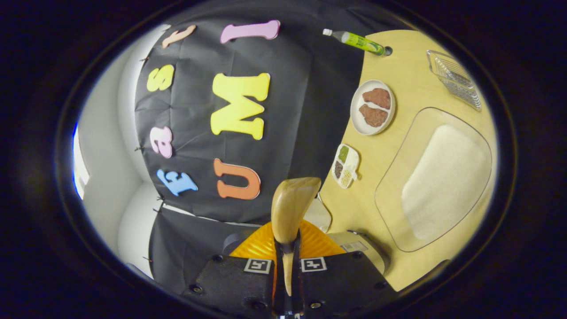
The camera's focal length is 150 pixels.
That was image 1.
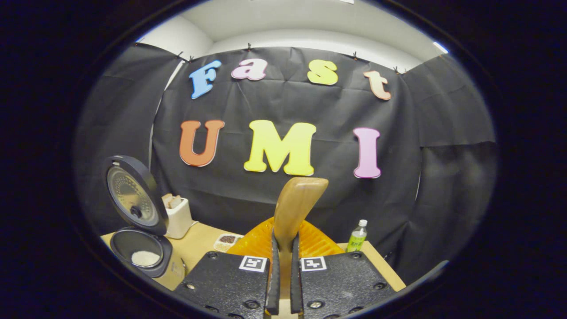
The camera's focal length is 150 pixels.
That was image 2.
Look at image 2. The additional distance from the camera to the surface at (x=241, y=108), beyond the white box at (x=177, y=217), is thirty-one centimetres.
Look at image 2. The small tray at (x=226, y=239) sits fifty-two centimetres from the camera.
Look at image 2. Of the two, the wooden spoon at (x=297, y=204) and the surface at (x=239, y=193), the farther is the surface at (x=239, y=193).
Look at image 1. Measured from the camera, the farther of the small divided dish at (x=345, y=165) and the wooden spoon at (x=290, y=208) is the small divided dish.
